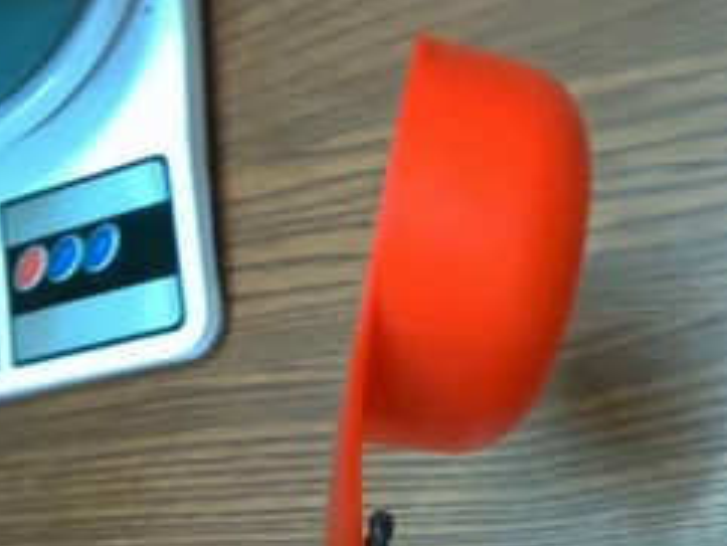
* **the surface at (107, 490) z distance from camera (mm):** 309
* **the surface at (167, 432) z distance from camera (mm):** 305
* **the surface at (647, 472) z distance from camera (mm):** 243
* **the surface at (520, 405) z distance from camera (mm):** 136
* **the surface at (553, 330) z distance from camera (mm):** 131
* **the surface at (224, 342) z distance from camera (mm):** 305
